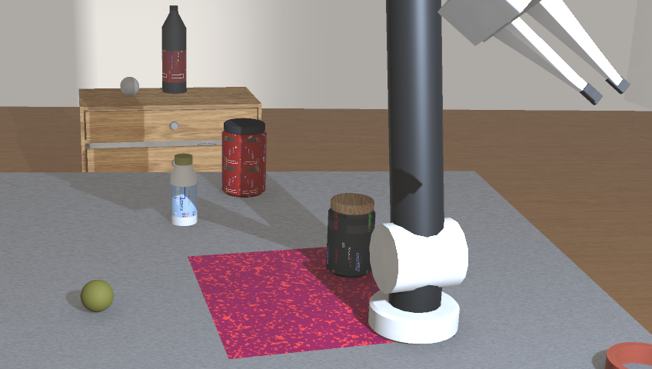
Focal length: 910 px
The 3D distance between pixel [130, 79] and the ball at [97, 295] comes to 214 centimetres.
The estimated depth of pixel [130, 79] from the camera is 323 centimetres.
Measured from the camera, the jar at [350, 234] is 133 centimetres away.
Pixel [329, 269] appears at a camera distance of 137 centimetres.
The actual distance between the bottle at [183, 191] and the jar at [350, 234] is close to 34 centimetres.
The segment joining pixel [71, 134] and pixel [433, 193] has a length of 419 centimetres.
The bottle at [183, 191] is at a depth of 153 centimetres.
